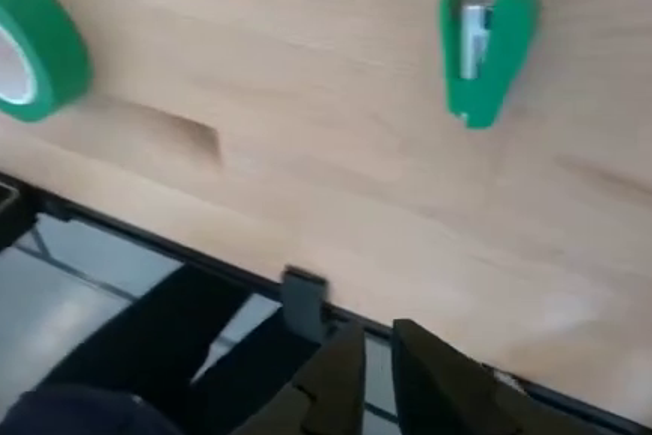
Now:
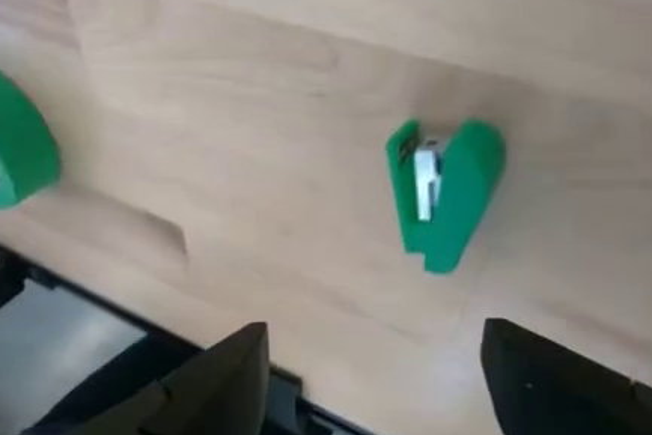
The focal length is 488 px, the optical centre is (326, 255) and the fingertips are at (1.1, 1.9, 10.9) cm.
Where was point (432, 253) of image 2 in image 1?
[475, 110]
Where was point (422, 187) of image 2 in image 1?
[468, 45]
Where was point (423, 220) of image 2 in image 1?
[468, 78]
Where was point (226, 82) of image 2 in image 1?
out of view
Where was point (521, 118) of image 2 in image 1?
out of view
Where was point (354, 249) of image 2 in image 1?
[390, 129]
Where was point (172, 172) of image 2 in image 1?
[209, 69]
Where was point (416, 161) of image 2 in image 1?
[463, 20]
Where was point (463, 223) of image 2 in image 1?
[504, 74]
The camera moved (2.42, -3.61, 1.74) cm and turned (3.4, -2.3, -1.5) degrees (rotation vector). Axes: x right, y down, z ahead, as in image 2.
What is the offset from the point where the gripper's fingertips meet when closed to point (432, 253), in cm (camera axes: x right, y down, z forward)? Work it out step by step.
In image 1: (475, 110)
Lens distortion: small
With the camera's turn undone = (475, 110) rotated by (-3.4, 2.3, 1.5) degrees = (498, 143)
Parallax in y = 143 - 253 = -110 px
Pixels from centre = 143 - 255 = -112 px
Depth = (focal length * move down - pixels from centre * move ahead) / parallax = (488 * (-3.61) - (-112) * 1.74) / (-110) = (-1761.68 - (-194.88)) / (-110) = -1566.8 / (-110) = 14.2 cm
Right of the camera = (x - centre x) * depth / focal length = (432 - 326) * 14.2 / 488 = 3.1 cm
Down from the camera = (y - centre y) * depth / focal length = (253 - 255) * 14.2 / 488 = -0.1 cm
Offset = (right, down, depth) - fingertips = (3.1, -0.1, 14.2) - (1.1, 1.9, 10.9) = (2.0, -2.0, 3.3) cm
Is that point where the fingertips would close? no
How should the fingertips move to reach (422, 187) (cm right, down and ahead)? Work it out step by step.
In image 1: (468, 45)
Lens distortion: small
With the camera's turn undone = (468, 45) rotated by (-3.4, 2.3, 1.5) degrees = (491, 80)
Parallax in y = 80 - 187 = -107 px
Pixels from centre = 80 - 255 = -175 px
Depth = (focal length * move down - pixels from centre * move ahead) / parallax = (488 * (-3.61) - (-175) * 1.74) / (-107) = (-1761.68 - (-304.5)) / (-107) = -1457.18 / (-107) = 13.6 cm
Right of the camera = (x - centre x) * depth / focal length = (422 - 326) * 13.6 / 488 = 2.7 cm
Down from the camera = (y - centre y) * depth / focal length = (187 - 255) * 13.6 / 488 = -1.9 cm
Offset = (right, down, depth) - fingertips = (2.7, -1.9, 13.6) - (1.1, 1.9, 10.9) = (1.6, -3.8, 2.7) cm
Is that point where the fingertips would close? no
